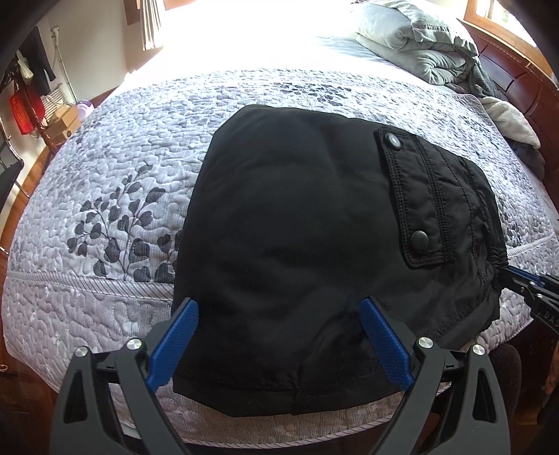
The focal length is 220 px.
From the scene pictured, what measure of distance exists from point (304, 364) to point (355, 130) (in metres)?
0.176

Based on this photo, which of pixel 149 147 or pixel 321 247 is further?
pixel 149 147

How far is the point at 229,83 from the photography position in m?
0.421

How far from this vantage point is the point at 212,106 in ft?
1.134

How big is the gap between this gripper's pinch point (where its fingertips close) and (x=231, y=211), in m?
0.059

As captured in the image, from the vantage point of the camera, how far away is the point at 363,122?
0.530 feet

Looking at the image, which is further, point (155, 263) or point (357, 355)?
point (155, 263)

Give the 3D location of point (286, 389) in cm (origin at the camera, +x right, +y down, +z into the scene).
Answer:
(0.4, 8.8, 10.2)

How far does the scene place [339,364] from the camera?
106 mm

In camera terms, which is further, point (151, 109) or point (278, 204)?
point (151, 109)

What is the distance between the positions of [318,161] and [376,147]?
5.6cm

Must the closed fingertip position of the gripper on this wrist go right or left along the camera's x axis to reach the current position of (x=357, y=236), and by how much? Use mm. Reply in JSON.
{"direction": "right", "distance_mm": 51}

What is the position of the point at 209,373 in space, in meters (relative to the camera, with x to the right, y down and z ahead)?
(-0.042, 0.083, 0.107)

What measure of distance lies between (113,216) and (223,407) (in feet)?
0.801

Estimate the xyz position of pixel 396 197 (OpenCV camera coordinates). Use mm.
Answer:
(87, -30, 140)

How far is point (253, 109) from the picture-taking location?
17.2 centimetres

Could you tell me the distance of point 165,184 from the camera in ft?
0.768

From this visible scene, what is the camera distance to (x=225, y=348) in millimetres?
109

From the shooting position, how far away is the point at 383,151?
15.0cm

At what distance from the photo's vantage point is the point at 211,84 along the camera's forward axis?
1.380ft

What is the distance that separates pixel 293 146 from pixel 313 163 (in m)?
0.020

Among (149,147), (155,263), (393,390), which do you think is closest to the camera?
(393,390)

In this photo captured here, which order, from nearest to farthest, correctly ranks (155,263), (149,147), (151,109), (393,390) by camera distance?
(393,390)
(155,263)
(149,147)
(151,109)

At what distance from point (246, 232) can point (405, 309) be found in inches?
4.61

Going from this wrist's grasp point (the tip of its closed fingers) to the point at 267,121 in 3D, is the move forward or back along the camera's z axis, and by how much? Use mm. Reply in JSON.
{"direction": "forward", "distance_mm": 27}

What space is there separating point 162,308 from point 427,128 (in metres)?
0.569

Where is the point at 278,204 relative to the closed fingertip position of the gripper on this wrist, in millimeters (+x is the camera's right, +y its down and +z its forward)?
(0, -56, 1)
